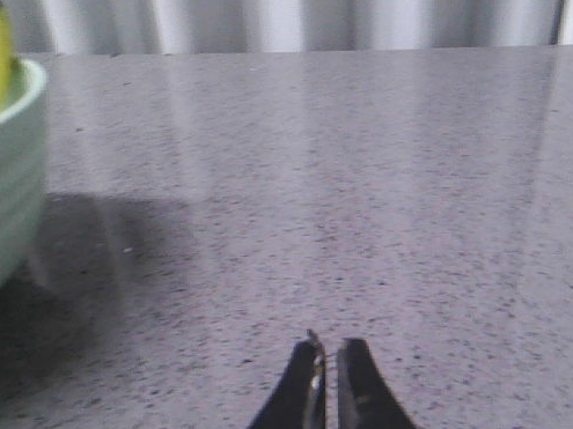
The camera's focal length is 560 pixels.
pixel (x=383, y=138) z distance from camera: 0.410 m
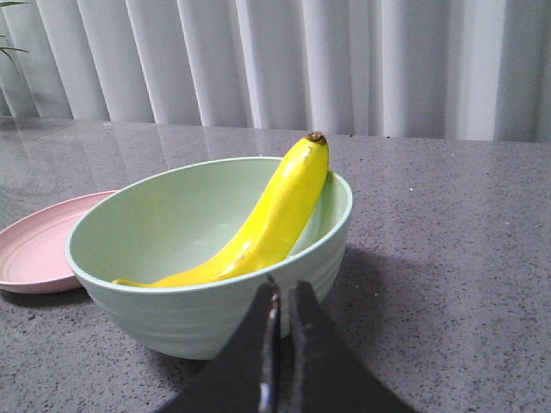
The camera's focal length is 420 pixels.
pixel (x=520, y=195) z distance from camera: 0.455 m
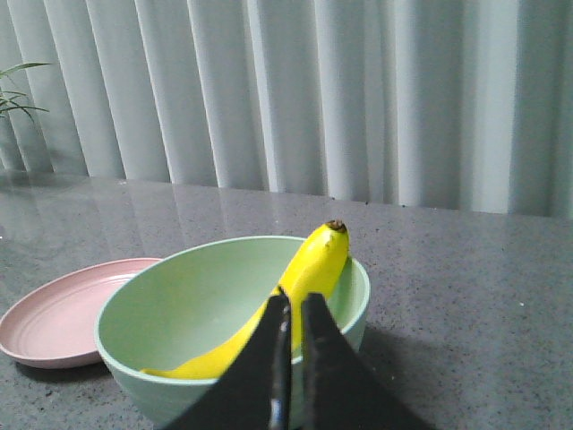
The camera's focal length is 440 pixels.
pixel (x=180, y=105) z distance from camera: 0.899 m
